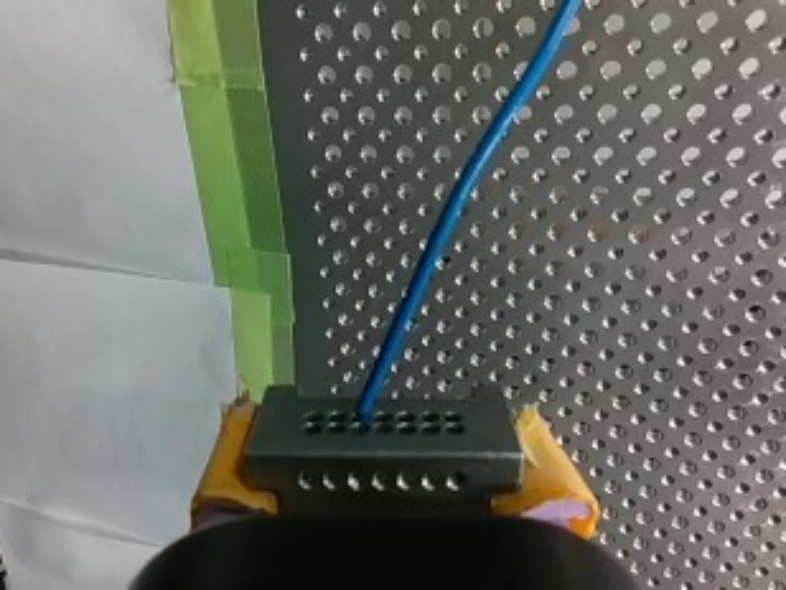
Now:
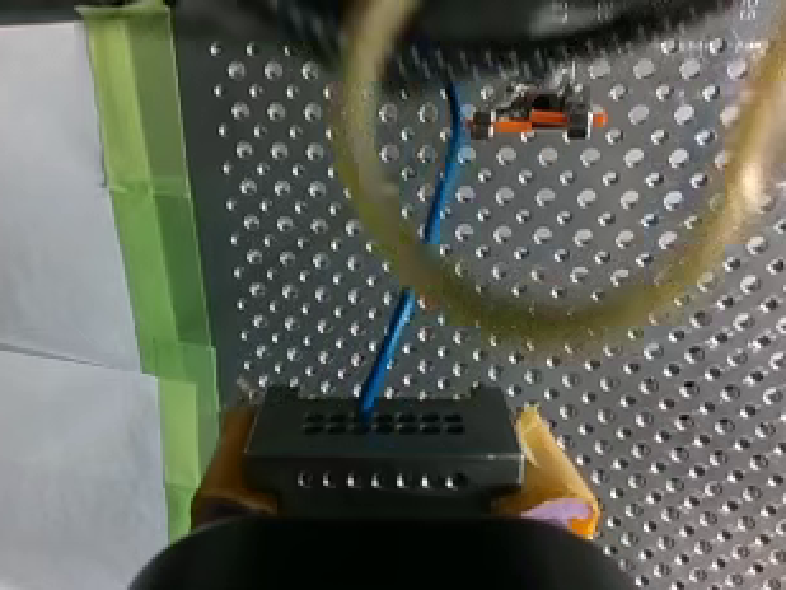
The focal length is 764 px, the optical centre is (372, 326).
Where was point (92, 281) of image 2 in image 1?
[161, 187]
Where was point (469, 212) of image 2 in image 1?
[570, 91]
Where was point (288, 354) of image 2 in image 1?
[368, 259]
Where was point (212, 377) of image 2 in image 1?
[287, 286]
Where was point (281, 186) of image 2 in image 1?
[362, 73]
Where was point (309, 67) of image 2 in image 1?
out of view
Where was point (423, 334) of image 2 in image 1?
[514, 232]
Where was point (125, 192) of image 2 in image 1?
[196, 86]
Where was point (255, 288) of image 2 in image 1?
[333, 189]
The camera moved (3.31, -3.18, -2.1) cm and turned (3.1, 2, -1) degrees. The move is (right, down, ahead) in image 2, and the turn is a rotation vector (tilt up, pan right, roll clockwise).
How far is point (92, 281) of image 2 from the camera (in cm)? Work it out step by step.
Match in image 1: (161, 187)
Lens distortion: small
Without the rotation = (161, 187) rotated by (-3.1, -2, 1) degrees = (136, 224)
Parallax in y = 224 − 281 = -57 px
Pixels from centre = 224 − 326 = -102 px
Depth = (focal length × move down − pixels from centre × move ahead) ÷ parallax = (764 × (-3.18) − (-102) × (-2.1)) ÷ (-57) = (-2429.52 − 214.2) ÷ (-57) = -2643.72 ÷ (-57) = 46.4 cm
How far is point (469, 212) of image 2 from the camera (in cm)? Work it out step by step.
Match in image 1: (570, 91)
Lens distortion: small
Without the rotation = (570, 91) rotated by (-3.1, -2, 1) degrees = (543, 140)
Parallax in x = 543 − 469 = 74 px
Pixels from centre = 543 − 372 = 171 px
Depth = (focal length × move right − pixels from centre × move ahead) ÷ parallax = (764 × 3.31 − 171 × (-2.1)) ÷ 74 = (2528.84 − (-359.1)) ÷ 74 = 2887.94 ÷ 74 = 39.0 cm
